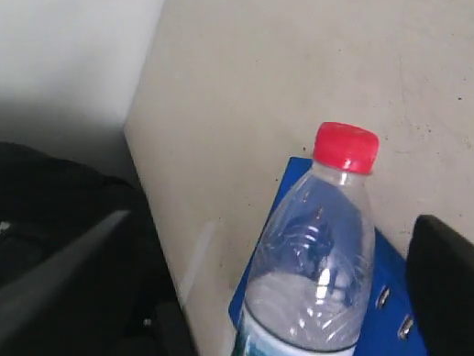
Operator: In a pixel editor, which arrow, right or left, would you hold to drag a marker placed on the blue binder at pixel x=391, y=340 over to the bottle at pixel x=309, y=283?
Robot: left
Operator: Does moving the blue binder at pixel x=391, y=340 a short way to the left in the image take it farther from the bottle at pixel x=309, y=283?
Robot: no
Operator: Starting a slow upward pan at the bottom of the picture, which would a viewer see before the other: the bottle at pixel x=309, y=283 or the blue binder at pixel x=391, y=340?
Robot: the blue binder
